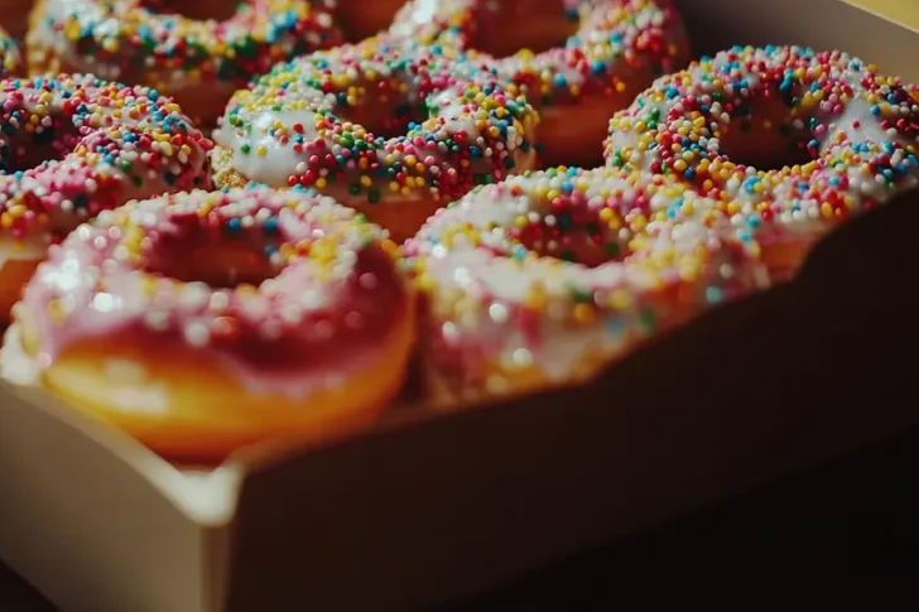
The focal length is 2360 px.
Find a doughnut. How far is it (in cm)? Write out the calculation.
Location: (216, 319)
Opposite edges: (6, 335), (410, 311)
Size in pixels = √((410 − 6)² + (335 − 311)²) = 405 px
Actual size ≈ 9.0 cm
Depth = focal length × actual size ÷ size in pixels = 2360 × 9.0 ÷ 405 = 52.4 cm
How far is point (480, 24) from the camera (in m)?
0.711
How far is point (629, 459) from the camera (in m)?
0.524
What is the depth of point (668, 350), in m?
0.505
